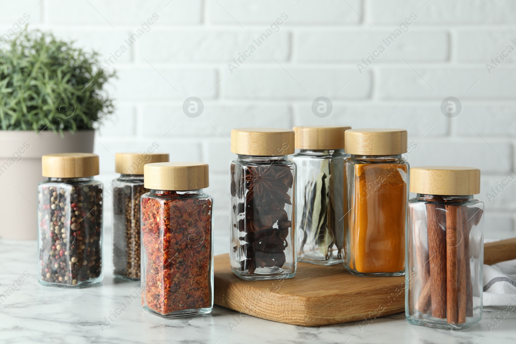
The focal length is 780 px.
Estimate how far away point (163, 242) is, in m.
0.53
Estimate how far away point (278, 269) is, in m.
0.58
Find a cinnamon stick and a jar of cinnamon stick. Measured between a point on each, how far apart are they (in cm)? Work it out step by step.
Cinnamon stick: pixel (451, 264), depth ≈ 51.1 cm
Jar of cinnamon stick: pixel (445, 248), depth ≈ 51.4 cm
Difference across the image ≈ 1.1 cm
Depth difference = 51.4 − 51.1 = 0.3 cm
Straight-line distance = √(difference across the image² + depth difference²) = √(1.1² + 0.3²) = 1.1 cm
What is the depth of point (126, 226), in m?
0.63
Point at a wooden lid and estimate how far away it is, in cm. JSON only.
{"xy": [445, 180], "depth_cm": 50.8}
